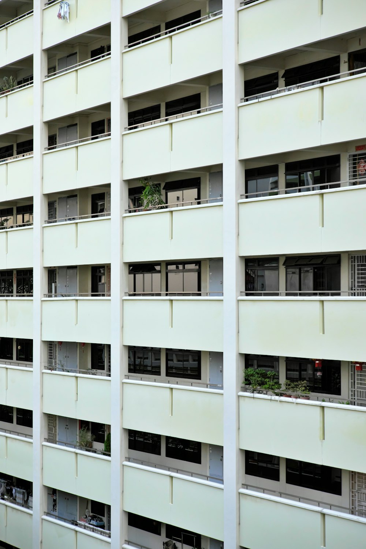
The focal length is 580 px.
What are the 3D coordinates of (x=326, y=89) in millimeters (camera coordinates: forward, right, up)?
(14602, 3612, 4651)

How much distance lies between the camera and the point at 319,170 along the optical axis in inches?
644

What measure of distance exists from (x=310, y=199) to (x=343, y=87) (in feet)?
9.30

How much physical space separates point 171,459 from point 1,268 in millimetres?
11073

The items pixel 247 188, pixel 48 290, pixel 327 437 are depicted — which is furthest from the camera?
pixel 48 290

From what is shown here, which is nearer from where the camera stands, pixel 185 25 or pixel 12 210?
pixel 185 25

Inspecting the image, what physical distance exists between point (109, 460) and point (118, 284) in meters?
6.00

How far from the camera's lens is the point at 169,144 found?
59.9 ft

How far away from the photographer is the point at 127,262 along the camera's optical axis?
19734 millimetres

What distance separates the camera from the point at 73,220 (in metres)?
23.5

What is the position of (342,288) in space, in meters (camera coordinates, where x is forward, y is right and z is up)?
(15.70, 4.31, -0.38)

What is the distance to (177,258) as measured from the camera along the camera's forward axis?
18.0m

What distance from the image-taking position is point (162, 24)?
20.1 meters

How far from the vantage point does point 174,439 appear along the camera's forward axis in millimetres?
19891

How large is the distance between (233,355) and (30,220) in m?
13.6

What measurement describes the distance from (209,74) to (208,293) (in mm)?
6899

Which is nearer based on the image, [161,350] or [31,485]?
[161,350]

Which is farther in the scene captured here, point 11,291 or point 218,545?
point 11,291

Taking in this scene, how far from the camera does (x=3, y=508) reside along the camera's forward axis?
2405cm

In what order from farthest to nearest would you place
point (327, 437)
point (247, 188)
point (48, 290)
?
point (48, 290) > point (247, 188) > point (327, 437)

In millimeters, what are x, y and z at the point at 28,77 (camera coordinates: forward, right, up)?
(25906, -6881, 8791)

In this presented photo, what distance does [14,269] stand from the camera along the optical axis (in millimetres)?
25922

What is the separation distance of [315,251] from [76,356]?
1165cm
